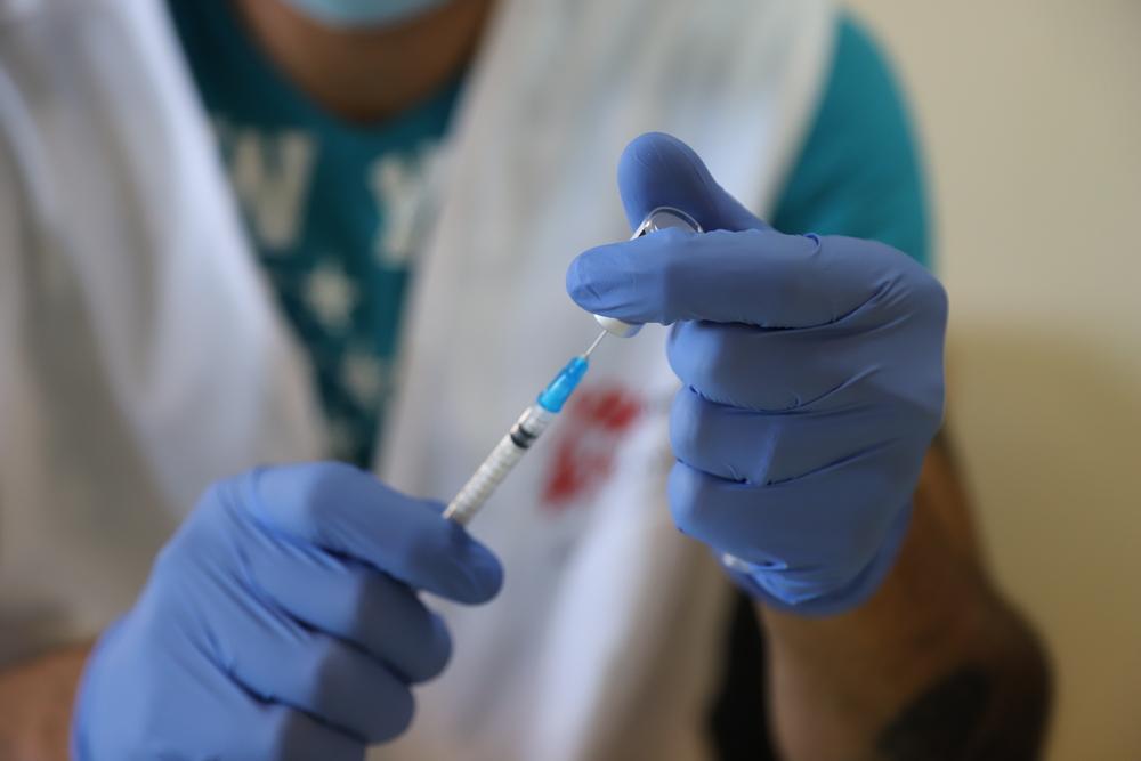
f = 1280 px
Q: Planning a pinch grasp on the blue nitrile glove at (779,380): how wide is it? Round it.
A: about 3 inches
